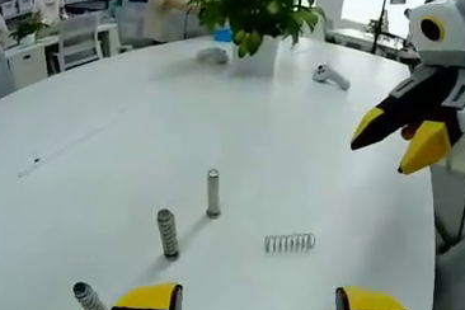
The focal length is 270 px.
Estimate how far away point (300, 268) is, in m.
0.252
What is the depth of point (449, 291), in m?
0.225
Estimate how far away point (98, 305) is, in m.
0.155
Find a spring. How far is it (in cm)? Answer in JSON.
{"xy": [290, 243], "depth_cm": 27.9}
